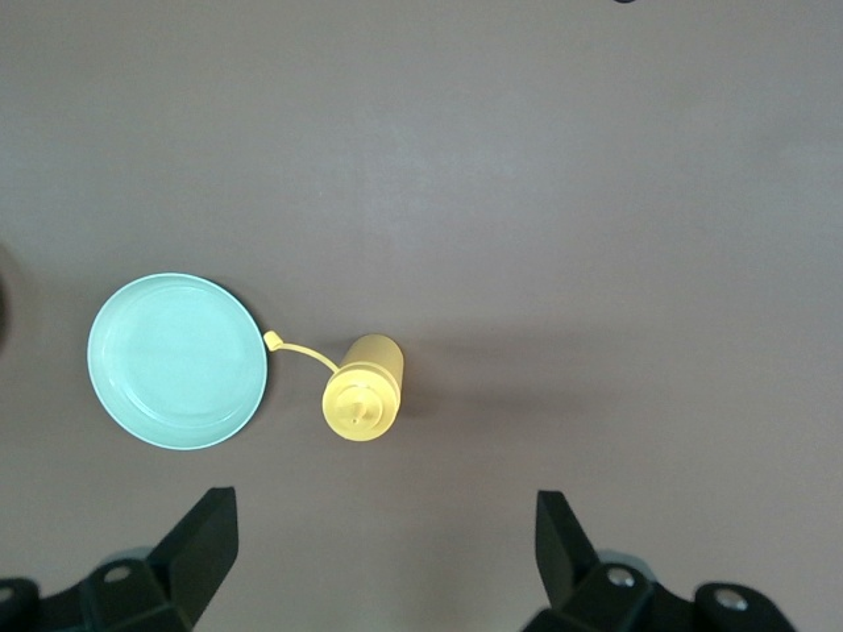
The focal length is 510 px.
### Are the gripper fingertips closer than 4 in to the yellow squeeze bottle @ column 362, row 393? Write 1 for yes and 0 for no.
0

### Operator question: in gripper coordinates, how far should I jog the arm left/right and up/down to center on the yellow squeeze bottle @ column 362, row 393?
left: 1.4 in, then down: 1.1 in

